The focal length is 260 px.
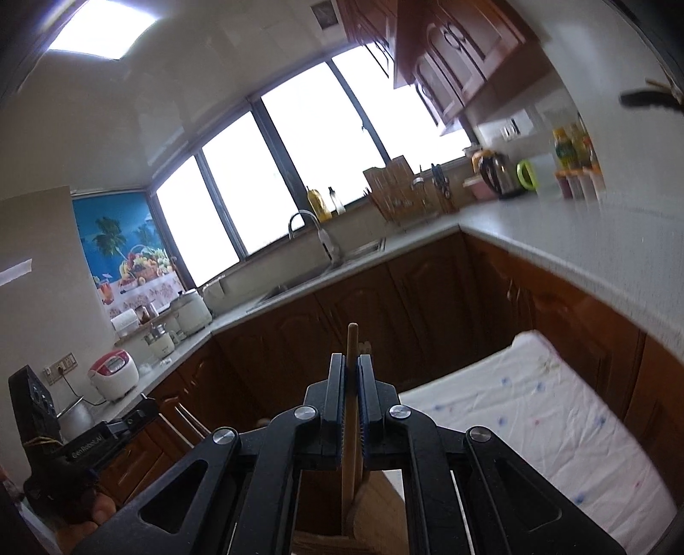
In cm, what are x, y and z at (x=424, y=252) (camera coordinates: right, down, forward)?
(32.4, -16.9, 106.9)

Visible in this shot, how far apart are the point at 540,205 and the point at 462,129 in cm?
114.0

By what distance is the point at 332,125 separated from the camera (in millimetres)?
1594

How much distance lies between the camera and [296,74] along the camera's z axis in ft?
4.744

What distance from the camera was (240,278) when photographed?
6.181 feet

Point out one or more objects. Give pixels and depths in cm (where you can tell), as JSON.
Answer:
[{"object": "wooden stick", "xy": [353, 337]}, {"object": "white flowered cloth", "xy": [539, 410], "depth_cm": 23.6}]

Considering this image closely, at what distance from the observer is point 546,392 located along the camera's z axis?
0.824 ft

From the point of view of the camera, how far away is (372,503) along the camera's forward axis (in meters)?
0.141

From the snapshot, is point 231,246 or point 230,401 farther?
point 231,246

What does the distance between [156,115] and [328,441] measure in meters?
2.066

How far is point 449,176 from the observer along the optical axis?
1.342 meters

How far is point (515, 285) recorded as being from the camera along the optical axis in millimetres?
614

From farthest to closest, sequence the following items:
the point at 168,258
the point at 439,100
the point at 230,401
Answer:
the point at 168,258 → the point at 230,401 → the point at 439,100

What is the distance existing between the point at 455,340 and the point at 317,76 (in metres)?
2.007

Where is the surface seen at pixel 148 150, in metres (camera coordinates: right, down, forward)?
(-1.591, -1.137, 1.416)

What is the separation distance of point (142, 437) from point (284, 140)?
6.608 feet

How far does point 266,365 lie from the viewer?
139.0 cm

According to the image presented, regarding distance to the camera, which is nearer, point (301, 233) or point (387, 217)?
point (387, 217)
